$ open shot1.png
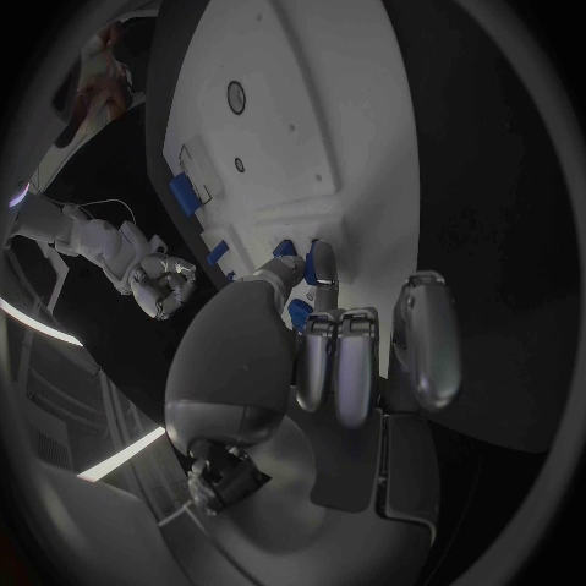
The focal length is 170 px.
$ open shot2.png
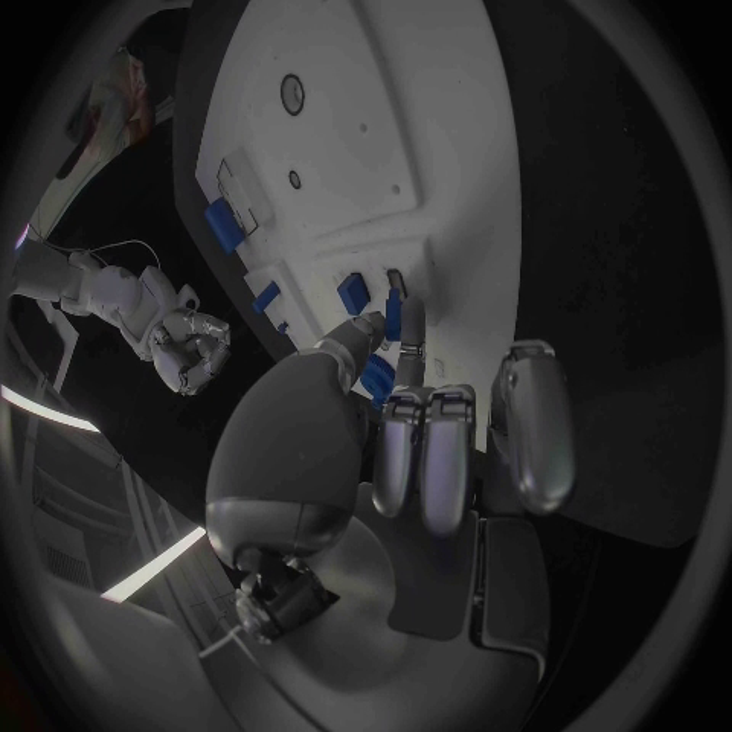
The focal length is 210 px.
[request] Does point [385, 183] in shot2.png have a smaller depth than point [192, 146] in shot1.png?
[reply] Yes
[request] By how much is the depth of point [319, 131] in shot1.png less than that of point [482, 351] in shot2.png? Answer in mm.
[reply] 59
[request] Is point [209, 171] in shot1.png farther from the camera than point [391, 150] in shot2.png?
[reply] Yes
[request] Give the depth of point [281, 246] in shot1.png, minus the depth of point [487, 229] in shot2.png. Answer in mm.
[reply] 67
